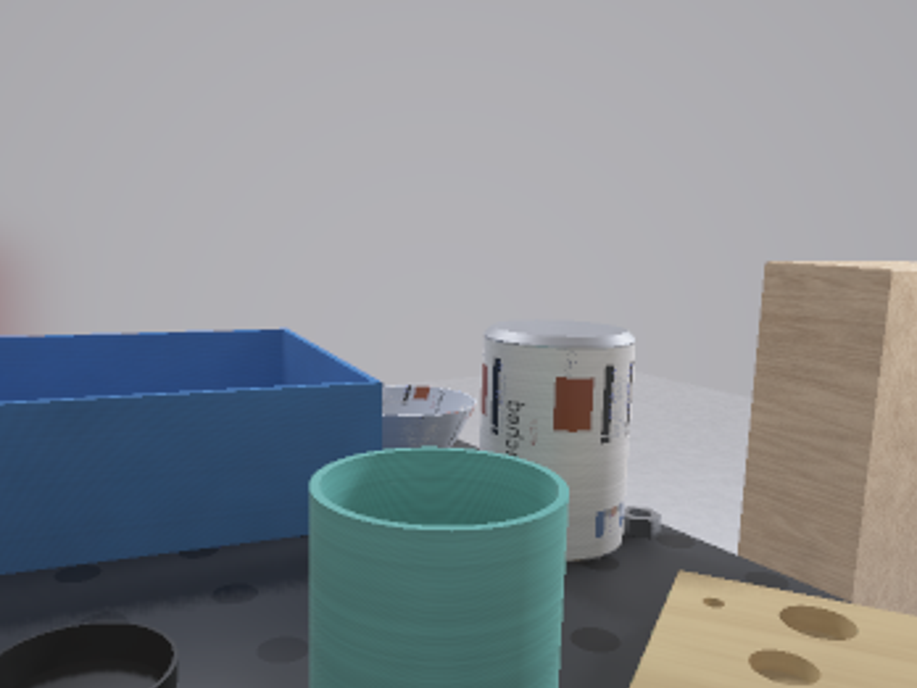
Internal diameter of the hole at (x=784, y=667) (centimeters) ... 2
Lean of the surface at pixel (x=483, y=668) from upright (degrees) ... 0
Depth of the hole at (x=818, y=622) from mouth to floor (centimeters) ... 1
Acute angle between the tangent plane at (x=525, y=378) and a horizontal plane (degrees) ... 90
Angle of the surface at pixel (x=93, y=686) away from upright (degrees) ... 90
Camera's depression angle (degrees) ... 8
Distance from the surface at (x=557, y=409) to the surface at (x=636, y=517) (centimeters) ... 9
